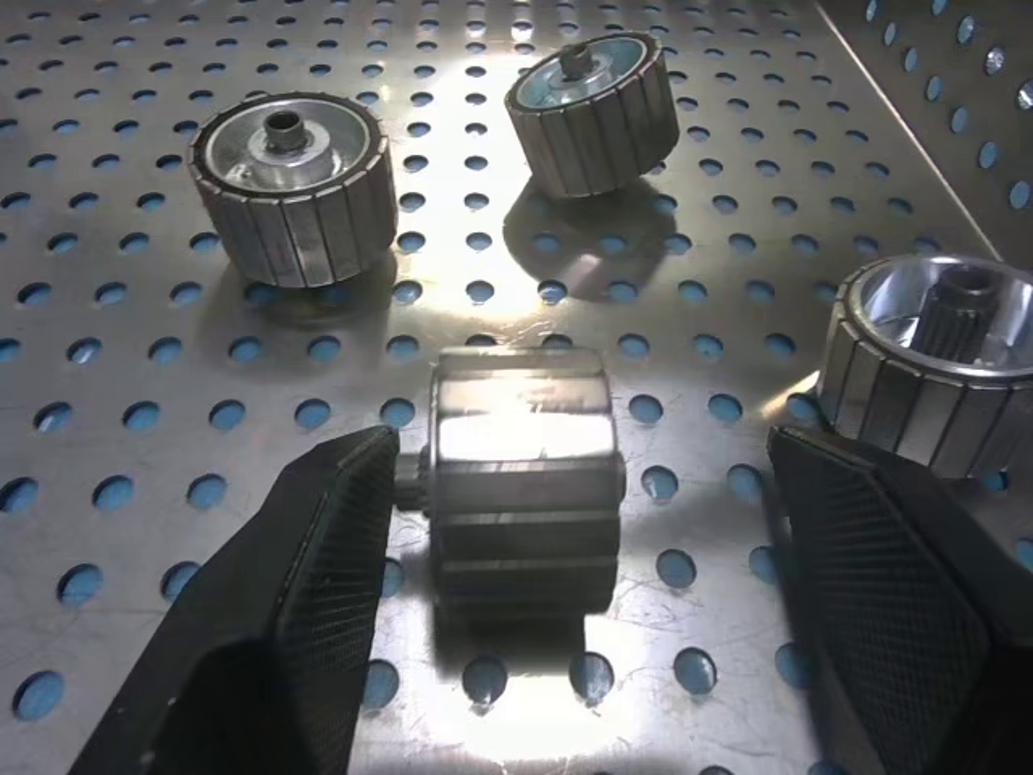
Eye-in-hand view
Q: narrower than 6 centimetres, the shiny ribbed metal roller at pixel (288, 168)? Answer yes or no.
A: Yes
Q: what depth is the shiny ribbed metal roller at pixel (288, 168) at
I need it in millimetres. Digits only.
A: 124
